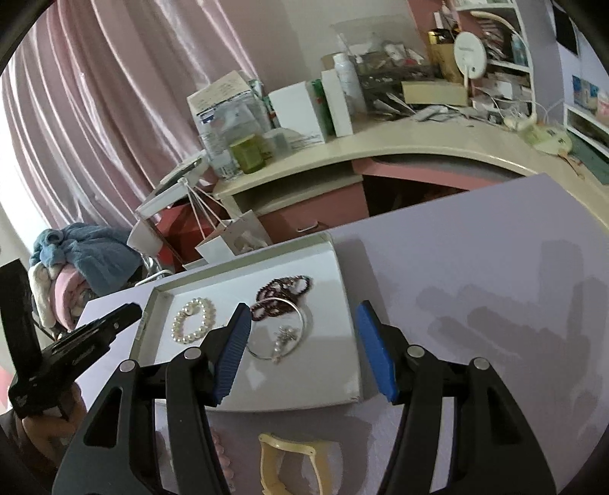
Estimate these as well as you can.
**Question:** Tell me the distance between the camera and the cluttered curved desk at (380,146).
**Answer:** approximately 50.3 centimetres

**Question:** Tell me the distance between the camera and the tray at (351,342).
**Answer:** approximately 19.8 centimetres

**Question:** Tell me the distance between the camera and the surface at (455,277).
**Answer:** approximately 20.3 centimetres

**Question:** Tell me the distance between the camera and the surface at (448,209).
**Answer:** approximately 26.9 centimetres

**Question:** Tell me the distance between the camera and the surface at (395,309).
**Answer:** approximately 20.7 centimetres

**Question:** Tell me the distance between the camera and the surface at (190,75).
**Answer:** approximately 67.3 centimetres

**Question:** How far is the surface at (448,209) away from the cluttered curved desk at (380,146)?
**Answer:** approximately 30.1 centimetres

**Question:** If you measured straight from the tray at (351,342) to the surface at (401,218) with a ruler, what would you get?
**Answer:** approximately 17.7 centimetres

